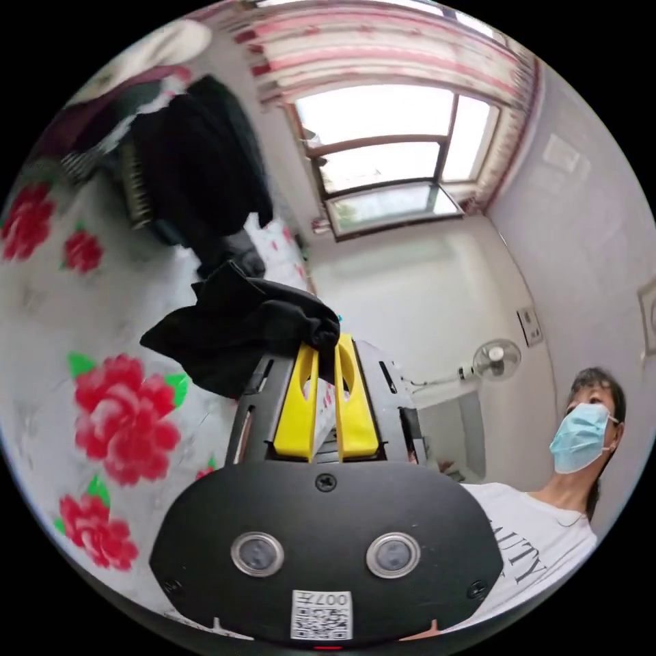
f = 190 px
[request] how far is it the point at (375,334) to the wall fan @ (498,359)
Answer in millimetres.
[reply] It's about 979 mm.
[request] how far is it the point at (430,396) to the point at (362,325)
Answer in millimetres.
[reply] It's about 831 mm.
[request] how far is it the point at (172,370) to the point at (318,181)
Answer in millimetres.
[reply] It's about 1720 mm.
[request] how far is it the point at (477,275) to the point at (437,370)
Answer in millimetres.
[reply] It's about 1005 mm.
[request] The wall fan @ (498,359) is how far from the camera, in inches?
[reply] Estimated at 39.8 in.
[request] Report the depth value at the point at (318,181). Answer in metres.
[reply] Maybe 1.304 m.
